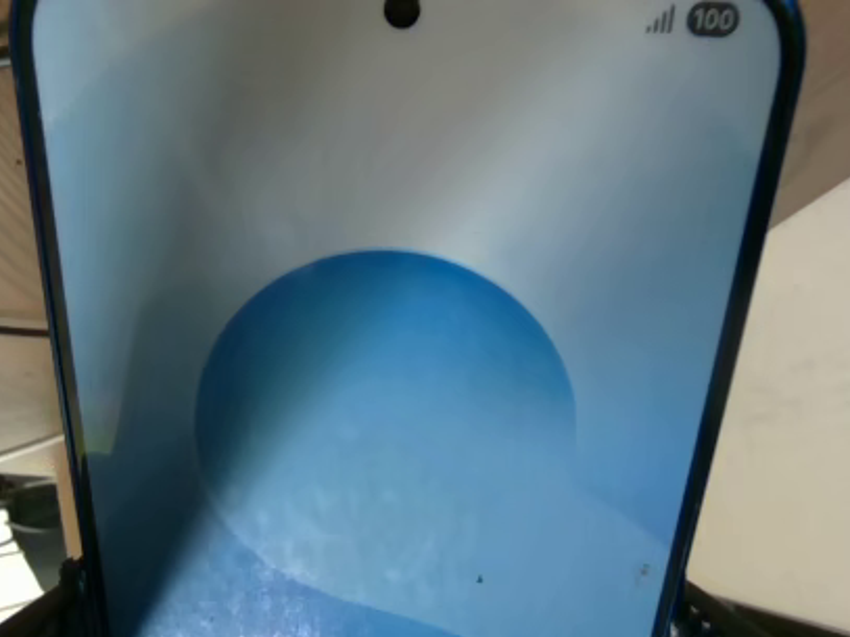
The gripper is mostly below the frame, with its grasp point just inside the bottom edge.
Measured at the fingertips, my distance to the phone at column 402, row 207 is 5.7 centimetres.
